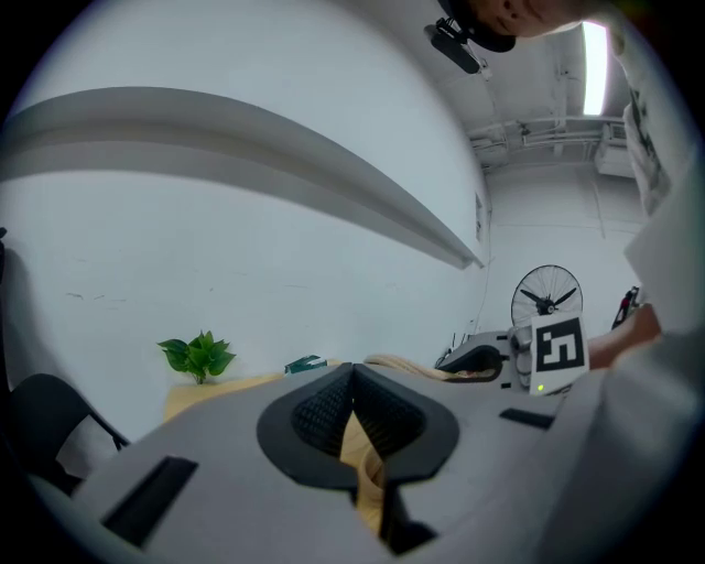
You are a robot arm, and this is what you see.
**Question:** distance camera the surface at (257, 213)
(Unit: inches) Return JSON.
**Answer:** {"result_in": 17.6}

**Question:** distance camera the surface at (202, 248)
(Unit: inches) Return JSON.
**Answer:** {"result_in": 14.3}

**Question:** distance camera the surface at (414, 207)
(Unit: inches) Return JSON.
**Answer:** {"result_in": 30.8}

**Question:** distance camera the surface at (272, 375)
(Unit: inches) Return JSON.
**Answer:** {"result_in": 20.1}

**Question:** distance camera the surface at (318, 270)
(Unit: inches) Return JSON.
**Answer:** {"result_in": 23.9}

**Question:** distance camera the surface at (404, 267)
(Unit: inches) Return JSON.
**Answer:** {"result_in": 38.1}

